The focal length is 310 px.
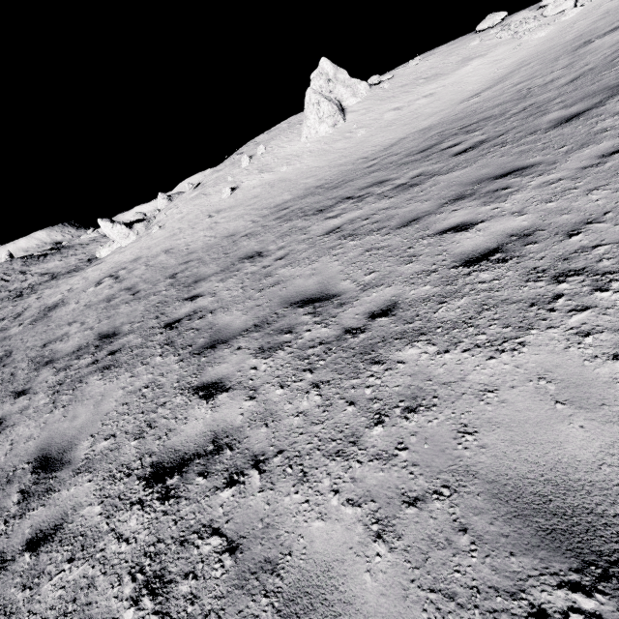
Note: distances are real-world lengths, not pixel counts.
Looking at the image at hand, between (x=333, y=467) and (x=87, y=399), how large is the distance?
15.7 feet

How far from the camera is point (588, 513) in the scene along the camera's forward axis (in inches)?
59.3

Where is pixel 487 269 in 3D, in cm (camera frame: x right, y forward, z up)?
(198, 343, 45)

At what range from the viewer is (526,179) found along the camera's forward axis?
4875mm

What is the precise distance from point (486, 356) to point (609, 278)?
1240 mm

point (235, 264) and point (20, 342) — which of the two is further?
point (20, 342)

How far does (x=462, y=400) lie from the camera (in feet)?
7.47

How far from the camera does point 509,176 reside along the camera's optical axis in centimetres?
528

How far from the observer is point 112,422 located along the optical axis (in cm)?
420

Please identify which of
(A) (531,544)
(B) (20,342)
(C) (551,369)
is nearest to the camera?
(A) (531,544)

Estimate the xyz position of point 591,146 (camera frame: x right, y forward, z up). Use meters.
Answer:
(4.38, 4.81, 2.53)

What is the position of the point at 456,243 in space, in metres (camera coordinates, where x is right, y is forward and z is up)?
(2.01, 4.22, 0.90)

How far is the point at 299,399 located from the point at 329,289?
216cm

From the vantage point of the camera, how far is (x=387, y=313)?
3605 mm

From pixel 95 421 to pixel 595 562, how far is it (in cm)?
532

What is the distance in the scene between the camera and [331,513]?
6.66 ft

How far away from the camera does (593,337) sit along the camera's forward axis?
2.20m

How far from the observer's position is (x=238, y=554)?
6.77ft

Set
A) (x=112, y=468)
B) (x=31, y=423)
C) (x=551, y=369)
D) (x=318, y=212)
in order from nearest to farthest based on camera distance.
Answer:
(x=551, y=369) < (x=112, y=468) < (x=31, y=423) < (x=318, y=212)

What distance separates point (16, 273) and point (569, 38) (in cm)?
5036

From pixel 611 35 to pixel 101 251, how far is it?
105 ft

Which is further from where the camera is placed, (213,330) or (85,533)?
(213,330)

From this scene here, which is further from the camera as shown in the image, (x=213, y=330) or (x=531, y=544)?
(x=213, y=330)
